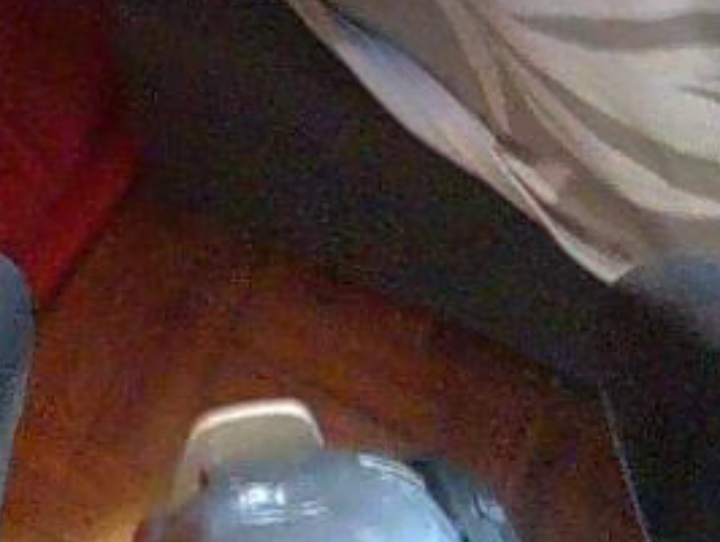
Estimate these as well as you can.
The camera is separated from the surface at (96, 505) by 57 cm.
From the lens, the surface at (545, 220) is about 40 cm away.
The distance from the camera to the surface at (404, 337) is 61 cm.
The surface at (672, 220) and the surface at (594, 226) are 3 cm apart.
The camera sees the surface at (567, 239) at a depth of 40 cm.
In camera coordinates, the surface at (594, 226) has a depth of 39 cm.
